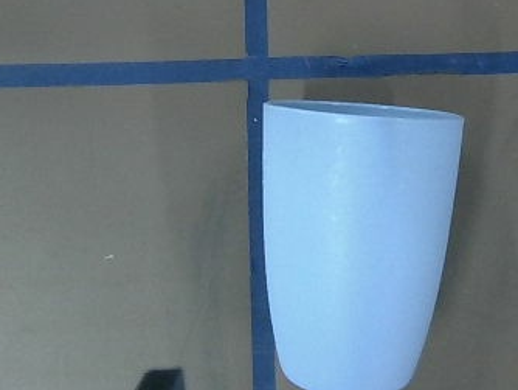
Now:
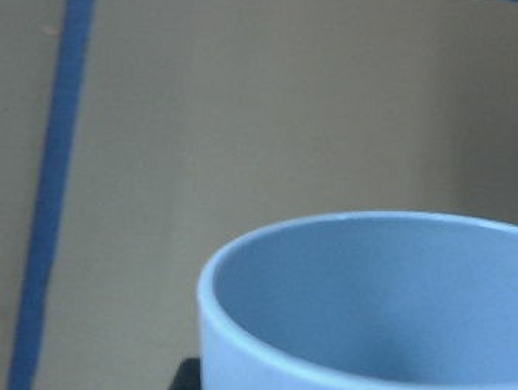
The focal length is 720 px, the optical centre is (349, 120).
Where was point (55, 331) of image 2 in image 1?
out of view
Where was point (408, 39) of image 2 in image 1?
out of view
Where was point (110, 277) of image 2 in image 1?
out of view
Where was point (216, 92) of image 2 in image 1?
out of view
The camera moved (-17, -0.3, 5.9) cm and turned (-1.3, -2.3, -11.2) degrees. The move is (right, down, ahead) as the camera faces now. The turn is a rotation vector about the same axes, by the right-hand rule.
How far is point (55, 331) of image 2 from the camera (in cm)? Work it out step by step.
Same point in image 1: out of view, so can't triangulate
Estimated depth ~ 25.8 cm
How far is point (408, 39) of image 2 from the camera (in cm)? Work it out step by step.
Same point in image 1: out of view, so can't triangulate
Estimated depth ~ 25.7 cm
